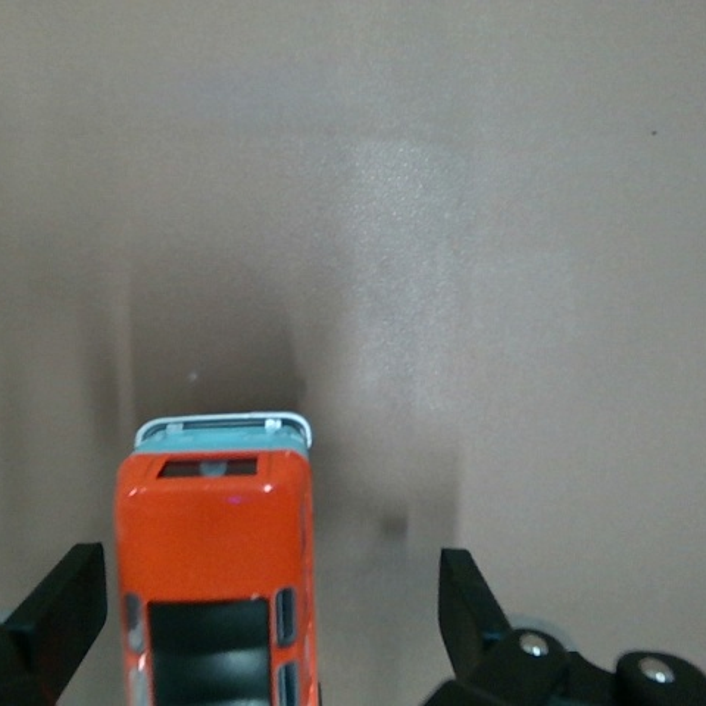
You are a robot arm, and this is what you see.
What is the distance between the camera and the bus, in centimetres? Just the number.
12
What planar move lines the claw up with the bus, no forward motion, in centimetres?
left 1, up 2
